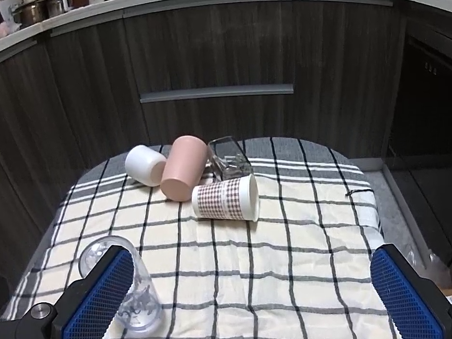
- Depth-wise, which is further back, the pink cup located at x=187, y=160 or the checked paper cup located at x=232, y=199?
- The pink cup
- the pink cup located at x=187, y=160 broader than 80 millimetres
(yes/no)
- No
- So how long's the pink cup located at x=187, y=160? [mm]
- 123 millimetres
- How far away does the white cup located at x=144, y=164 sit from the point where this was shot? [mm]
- 512 millimetres
